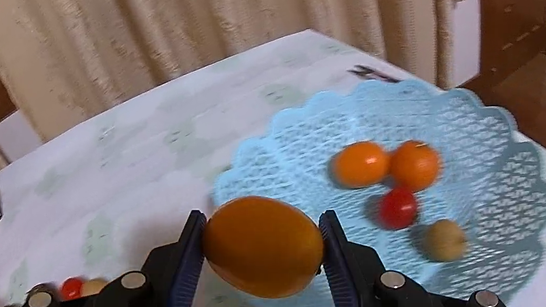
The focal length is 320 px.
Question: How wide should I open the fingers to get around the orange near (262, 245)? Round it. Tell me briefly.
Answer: The orange near (262, 245) is roughly 0.04 m across.

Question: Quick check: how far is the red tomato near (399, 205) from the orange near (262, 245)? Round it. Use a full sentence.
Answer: The red tomato near (399, 205) and the orange near (262, 245) sit about 0.13 m from each other.

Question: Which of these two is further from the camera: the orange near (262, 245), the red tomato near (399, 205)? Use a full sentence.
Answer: Comparing the orange near (262, 245) with the red tomato near (399, 205), the object at greater depth is the red tomato.

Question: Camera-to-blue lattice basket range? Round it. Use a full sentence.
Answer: From the lens, the blue lattice basket is about 0.17 m away.

